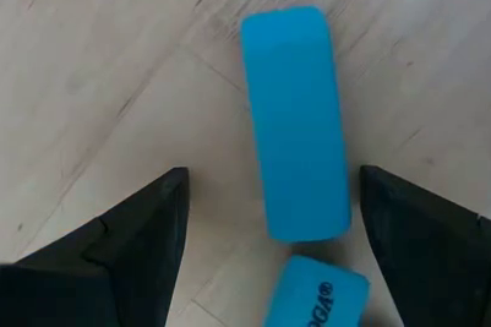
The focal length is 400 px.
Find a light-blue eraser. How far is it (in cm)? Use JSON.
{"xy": [285, 38], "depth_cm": 8.6}
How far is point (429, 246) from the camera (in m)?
0.075
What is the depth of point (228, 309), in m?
0.105
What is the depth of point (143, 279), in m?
0.071
